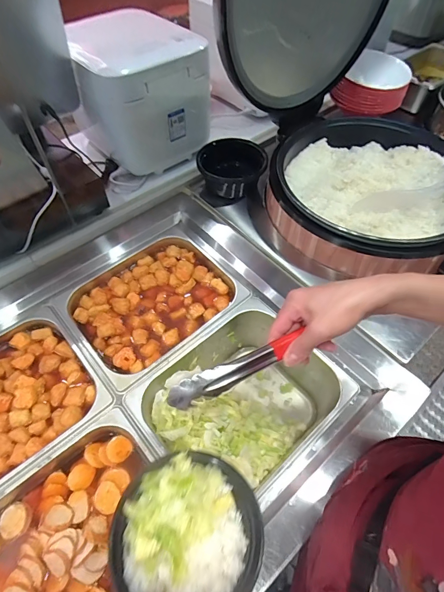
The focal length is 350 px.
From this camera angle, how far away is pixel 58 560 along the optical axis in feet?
1.566

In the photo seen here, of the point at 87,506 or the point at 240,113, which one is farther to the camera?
the point at 240,113

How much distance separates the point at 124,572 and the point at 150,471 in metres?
0.094

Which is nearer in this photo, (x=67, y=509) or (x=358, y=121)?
(x=67, y=509)

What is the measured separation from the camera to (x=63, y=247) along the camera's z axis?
2.492 ft

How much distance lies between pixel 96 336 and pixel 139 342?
0.278 ft

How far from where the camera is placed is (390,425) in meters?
0.554

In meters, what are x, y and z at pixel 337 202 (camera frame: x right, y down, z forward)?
(0.274, -0.221, 0.836)

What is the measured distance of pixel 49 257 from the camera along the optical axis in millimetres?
747

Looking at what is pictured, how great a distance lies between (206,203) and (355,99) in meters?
0.506

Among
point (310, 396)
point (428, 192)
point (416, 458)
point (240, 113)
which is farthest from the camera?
point (240, 113)

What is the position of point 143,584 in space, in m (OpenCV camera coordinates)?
(-0.078, 0.286, 0.349)

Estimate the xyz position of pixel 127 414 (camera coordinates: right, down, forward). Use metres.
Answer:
(-0.157, 0.196, 0.585)

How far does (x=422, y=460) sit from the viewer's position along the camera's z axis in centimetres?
37.4

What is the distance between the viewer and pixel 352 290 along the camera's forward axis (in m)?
0.365

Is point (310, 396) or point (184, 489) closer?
point (184, 489)

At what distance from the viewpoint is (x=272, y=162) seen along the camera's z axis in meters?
0.803

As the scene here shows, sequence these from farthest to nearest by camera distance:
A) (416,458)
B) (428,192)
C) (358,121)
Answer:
(358,121) > (428,192) > (416,458)

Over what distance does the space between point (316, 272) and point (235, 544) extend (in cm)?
51.5

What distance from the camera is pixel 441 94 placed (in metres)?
0.990

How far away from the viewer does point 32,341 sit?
0.677 m

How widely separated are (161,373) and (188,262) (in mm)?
269

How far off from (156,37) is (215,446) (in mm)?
838
